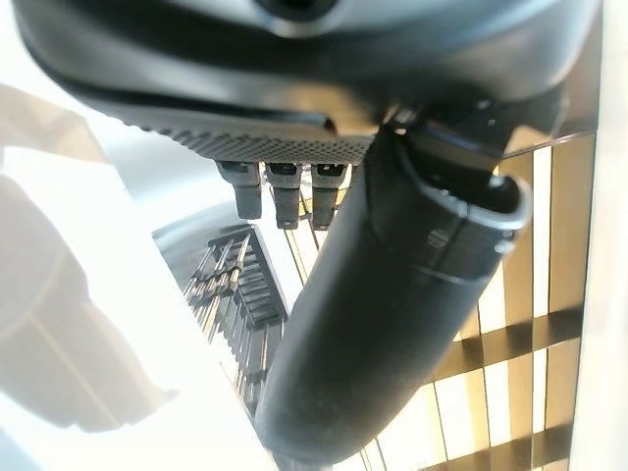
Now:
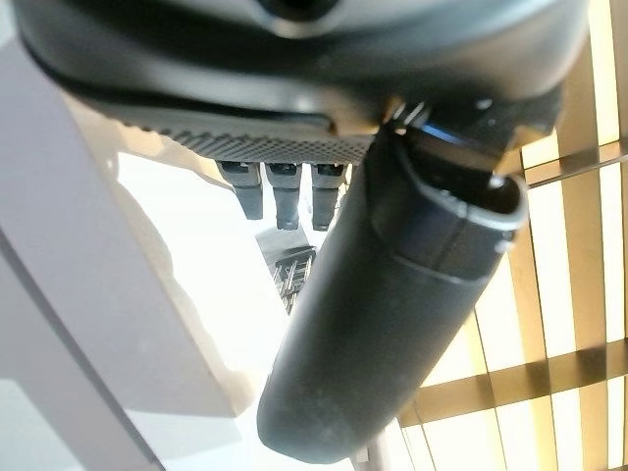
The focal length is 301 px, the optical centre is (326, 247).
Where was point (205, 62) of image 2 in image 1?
on the gripper
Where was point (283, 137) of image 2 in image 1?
on the gripper
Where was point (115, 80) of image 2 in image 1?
on the gripper
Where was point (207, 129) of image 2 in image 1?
on the gripper
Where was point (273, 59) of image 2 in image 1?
on the gripper
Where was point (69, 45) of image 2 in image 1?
on the gripper
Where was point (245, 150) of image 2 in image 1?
on the gripper
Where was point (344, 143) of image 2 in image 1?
on the gripper
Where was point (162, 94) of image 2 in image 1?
on the gripper
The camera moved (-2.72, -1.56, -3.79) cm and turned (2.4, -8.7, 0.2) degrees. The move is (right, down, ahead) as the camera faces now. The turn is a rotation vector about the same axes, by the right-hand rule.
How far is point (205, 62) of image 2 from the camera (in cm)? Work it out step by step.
Same point in image 1: it moves with the camera, so can't triangulate
Estimated depth ≈ 4.3 cm
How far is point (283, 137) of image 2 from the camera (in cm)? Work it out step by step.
Same point in image 1: it moves with the camera, so can't triangulate
Estimated depth ≈ 6.5 cm
